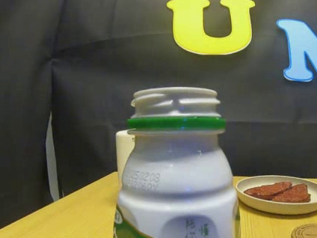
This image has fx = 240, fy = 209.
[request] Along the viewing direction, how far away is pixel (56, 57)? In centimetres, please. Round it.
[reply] 87 cm
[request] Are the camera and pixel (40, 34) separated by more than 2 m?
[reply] no
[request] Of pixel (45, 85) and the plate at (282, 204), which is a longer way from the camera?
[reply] pixel (45, 85)
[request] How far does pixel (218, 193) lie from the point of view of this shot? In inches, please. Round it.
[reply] 4 in
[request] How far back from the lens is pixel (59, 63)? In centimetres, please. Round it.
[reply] 86 cm
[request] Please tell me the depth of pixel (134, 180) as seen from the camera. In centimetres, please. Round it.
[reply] 9 cm
